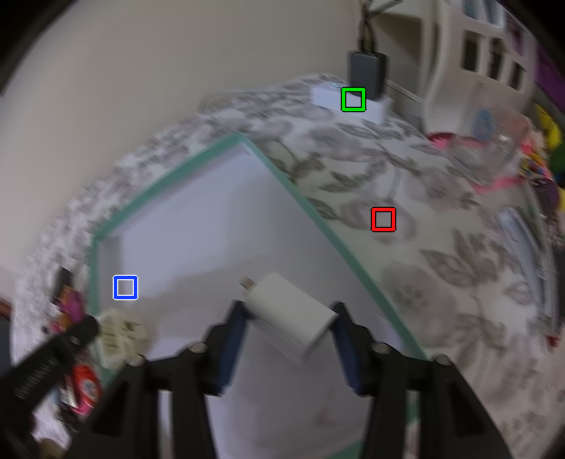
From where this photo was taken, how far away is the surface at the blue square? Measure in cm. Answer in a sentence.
The depth of the surface at the blue square is 18.5 cm.
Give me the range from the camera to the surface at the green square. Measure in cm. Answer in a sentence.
The range from the camera to the surface at the green square is 23.1 cm.
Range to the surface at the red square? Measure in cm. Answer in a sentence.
The range from the camera to the surface at the red square is 17.2 cm.
